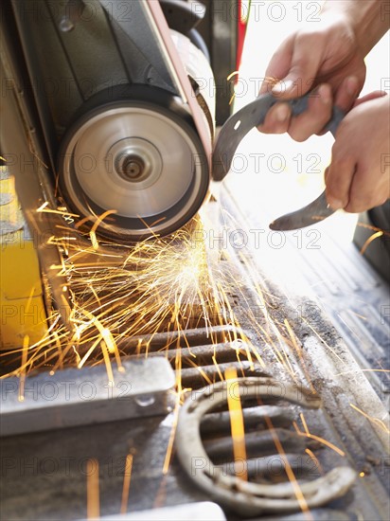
How wide does the spinning abrasive wheel at column 134, row 164 measure in mm? Digits only.

185

Camera-to-spinning abrasive wheel at column 134, row 164 range in mm? Digits only.

1004

